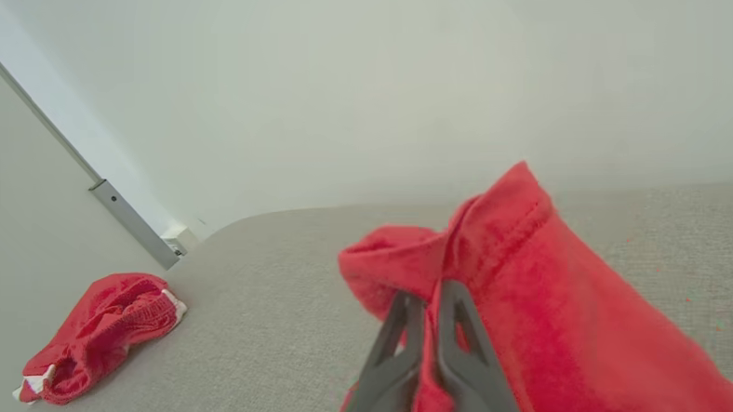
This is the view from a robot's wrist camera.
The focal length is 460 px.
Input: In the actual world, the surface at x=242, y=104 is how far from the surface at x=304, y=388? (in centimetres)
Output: 58.9
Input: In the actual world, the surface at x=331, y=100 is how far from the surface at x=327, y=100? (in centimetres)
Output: 0.7
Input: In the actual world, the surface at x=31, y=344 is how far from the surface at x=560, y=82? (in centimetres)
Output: 101.9
